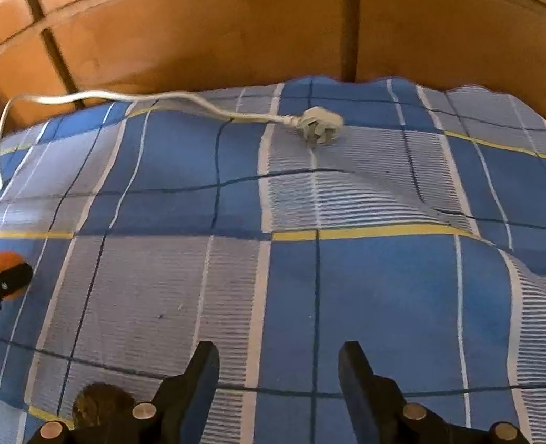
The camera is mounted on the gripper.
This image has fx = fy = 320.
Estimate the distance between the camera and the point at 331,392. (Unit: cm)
approximately 16.3 centimeters
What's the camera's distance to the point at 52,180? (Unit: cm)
approximately 30.6 centimeters
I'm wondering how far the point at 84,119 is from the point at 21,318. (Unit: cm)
approximately 27.2 centimeters
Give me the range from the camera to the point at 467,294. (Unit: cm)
approximately 17.6 centimeters
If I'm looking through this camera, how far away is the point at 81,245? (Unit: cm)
approximately 24.5 centimeters
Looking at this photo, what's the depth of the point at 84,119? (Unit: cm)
approximately 36.5 centimeters
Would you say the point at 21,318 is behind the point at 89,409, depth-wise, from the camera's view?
yep
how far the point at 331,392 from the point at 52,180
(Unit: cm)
approximately 35.1 centimeters
